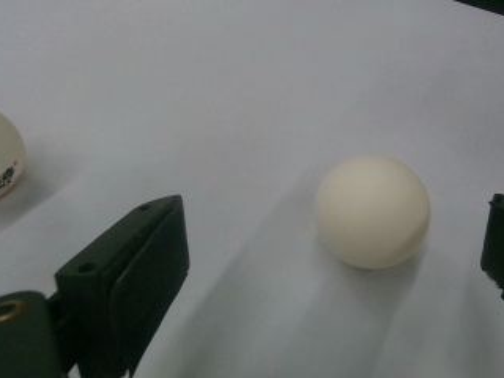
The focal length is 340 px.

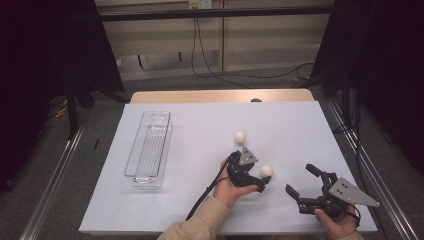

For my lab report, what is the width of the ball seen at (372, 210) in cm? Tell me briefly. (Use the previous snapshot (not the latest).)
The ball seen at (372, 210): about 3.8 centimetres.

